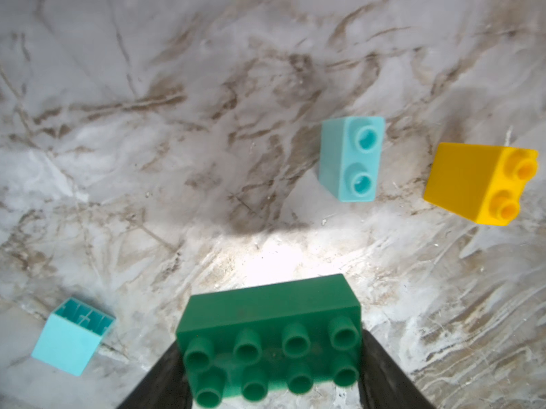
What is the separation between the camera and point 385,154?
0.130 meters

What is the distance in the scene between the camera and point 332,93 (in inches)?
4.77

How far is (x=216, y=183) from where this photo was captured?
133mm

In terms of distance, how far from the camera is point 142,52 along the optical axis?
0.377 ft

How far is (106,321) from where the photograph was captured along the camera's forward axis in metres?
0.150

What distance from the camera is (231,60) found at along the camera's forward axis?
116mm

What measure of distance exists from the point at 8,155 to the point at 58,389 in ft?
0.540

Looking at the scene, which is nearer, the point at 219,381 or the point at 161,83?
the point at 219,381

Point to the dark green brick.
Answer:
(267, 305)

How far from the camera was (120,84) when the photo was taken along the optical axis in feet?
0.388

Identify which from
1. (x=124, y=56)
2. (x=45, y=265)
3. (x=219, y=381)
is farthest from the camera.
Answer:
(x=45, y=265)

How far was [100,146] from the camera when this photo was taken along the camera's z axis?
0.126m

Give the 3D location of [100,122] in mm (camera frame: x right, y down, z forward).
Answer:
(-90, -40, 123)

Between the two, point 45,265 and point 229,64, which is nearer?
point 229,64

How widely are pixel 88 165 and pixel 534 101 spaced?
24.4cm

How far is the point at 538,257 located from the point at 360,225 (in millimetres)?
125

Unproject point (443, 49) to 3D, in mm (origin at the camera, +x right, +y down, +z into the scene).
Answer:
(85, -73, 117)

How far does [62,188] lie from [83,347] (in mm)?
93
